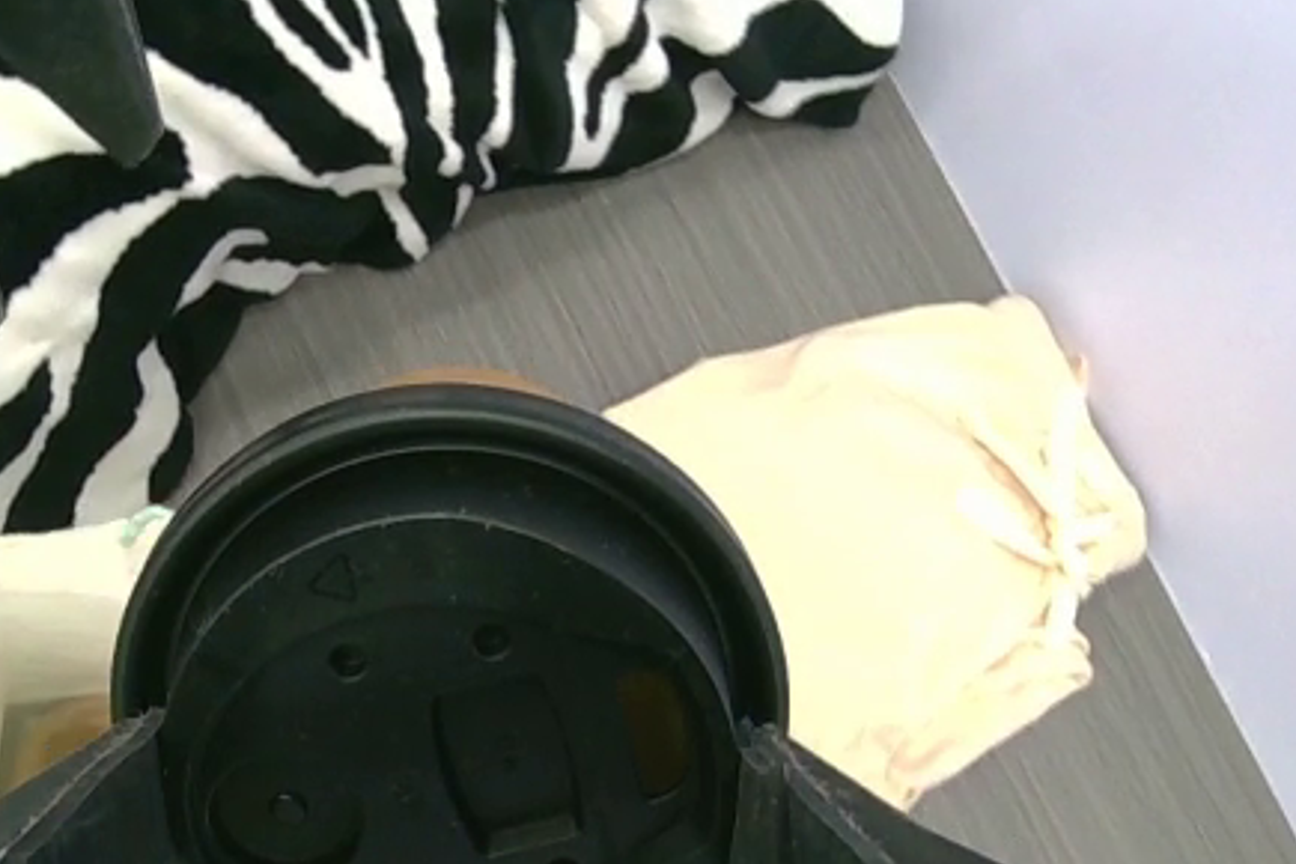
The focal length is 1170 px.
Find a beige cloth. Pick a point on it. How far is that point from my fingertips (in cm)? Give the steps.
Where the fingertips would meet: pixel (462, 747), depth ≈ 14.9 cm
Beige cloth: pixel (913, 475), depth ≈ 64.3 cm
Ahead = object depth - fingertip depth = 64.3 - 14.9 = 49.4 cm
Right of the fingertips ≈ 24.0 cm
Down from the fingertips ≈ -9.0 cm
Total distance = sqrt(ahead^2 + right^2 + down^2) = sqrt(49.4^2 + 24.0^2 + (-9.0)^2) = 55.7 cm
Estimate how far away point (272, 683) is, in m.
0.139
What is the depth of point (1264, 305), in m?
0.577
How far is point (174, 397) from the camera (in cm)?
56.7
